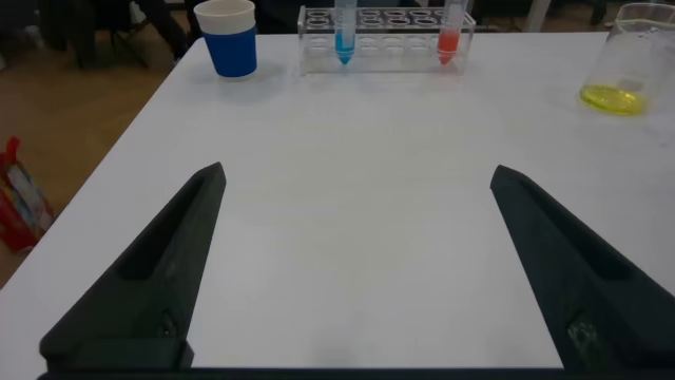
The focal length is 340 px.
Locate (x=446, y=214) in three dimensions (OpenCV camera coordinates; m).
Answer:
(0.101, 0.023, 0.299)

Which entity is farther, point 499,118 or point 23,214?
point 23,214

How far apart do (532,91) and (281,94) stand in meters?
0.34

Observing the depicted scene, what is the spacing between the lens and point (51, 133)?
1.67 m

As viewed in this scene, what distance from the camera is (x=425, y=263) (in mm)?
263

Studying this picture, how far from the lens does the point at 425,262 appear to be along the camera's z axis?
0.26m

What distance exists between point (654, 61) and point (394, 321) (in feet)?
1.33

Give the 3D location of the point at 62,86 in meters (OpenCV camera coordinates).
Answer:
(-1.604, -0.613, 2.011)

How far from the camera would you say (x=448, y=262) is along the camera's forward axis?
0.865 ft

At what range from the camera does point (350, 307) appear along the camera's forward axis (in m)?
0.24

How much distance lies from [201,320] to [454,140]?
30.3cm

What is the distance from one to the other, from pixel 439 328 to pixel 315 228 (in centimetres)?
12.1

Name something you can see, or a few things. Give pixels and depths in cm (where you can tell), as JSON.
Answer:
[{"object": "blue tube", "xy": [345, 31], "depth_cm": 45.6}, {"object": "beaker", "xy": [624, 61]}]

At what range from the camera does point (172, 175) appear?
0.34m

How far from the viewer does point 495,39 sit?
23.17 inches

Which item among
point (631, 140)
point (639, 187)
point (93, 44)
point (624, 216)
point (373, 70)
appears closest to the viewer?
point (624, 216)

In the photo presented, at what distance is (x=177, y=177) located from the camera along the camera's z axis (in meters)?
0.33

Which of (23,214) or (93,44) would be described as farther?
(93,44)
